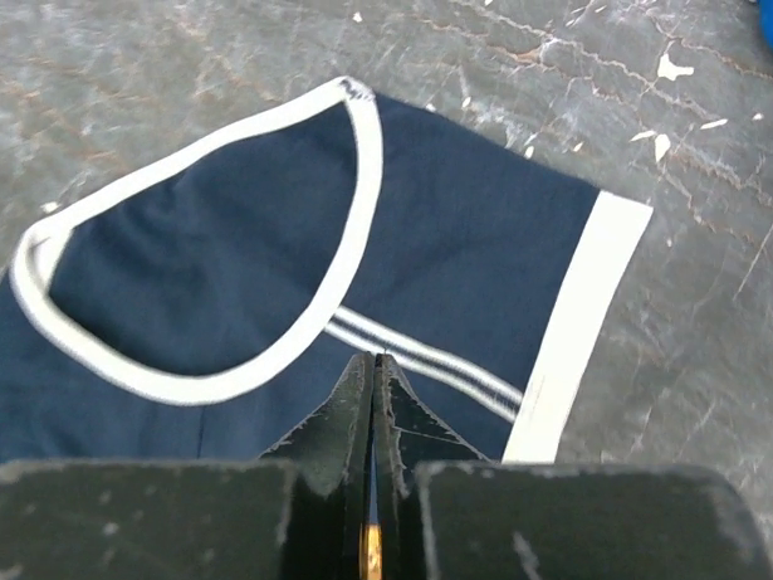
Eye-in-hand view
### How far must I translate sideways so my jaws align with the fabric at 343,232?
left: 1 cm

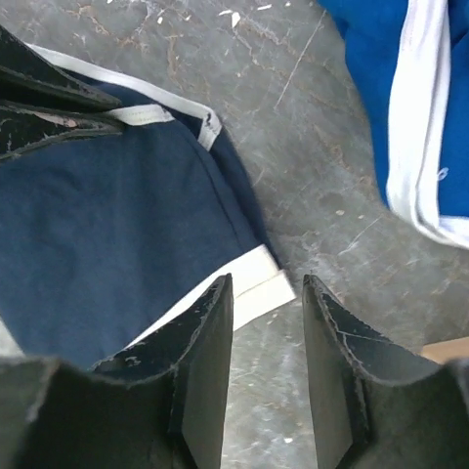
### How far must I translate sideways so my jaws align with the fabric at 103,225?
left: 9 cm

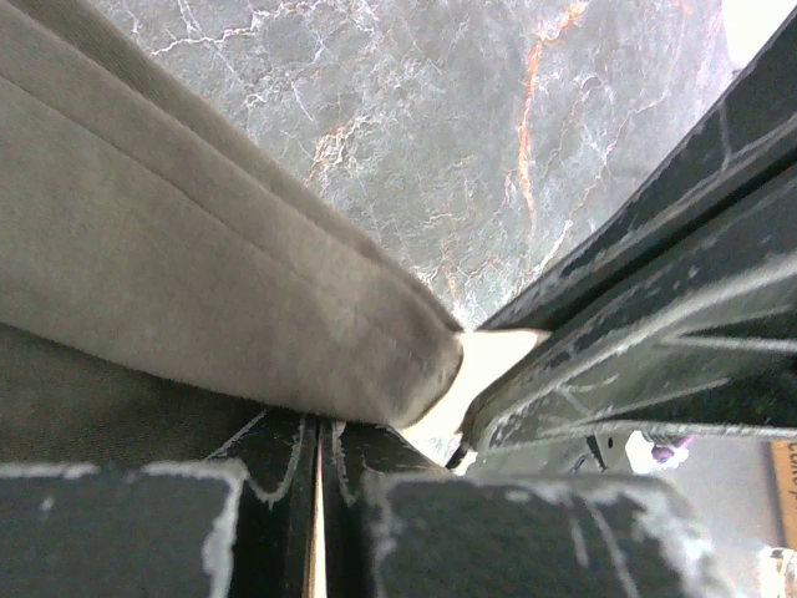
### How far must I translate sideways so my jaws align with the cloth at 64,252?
left: 6 cm

